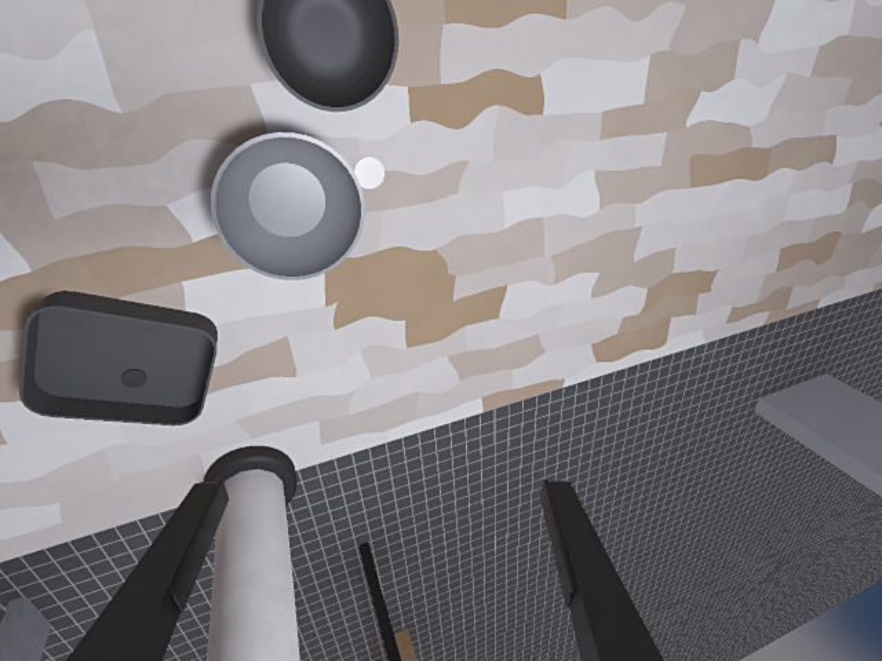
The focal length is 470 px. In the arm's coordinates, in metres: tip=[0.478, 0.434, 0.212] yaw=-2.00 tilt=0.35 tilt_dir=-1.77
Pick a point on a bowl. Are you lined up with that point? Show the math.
Bowl: pixel (287, 205)
Spot straight below the gripper: (285, 208)
Offset right in the image: about 0.002 m
Offset up in the image: about 0.003 m
Image right, in the arm's axes = (cos(yaw), sin(yaw)) = (cos(-2.00), sin(-2.00)) = (-0.416, -0.909)
Image up, in the arm's axes = (-sin(yaw), cos(yaw)) = (0.909, -0.416)
Move = offset right * image right + offset up * image up = 0.002 * (-0.416, -0.909) + 0.003 * (0.909, -0.416) = (0.002, -0.003) m
New position = tip + move = (0.478, 0.434) + (0.002, -0.003) = (0.480, 0.431) m
Distance to move = sqrt(0.002^2 + (-0.003)^2) = 0.004 m
Lined up (within 0.02 m)? 0.004 < 0.02, so yes
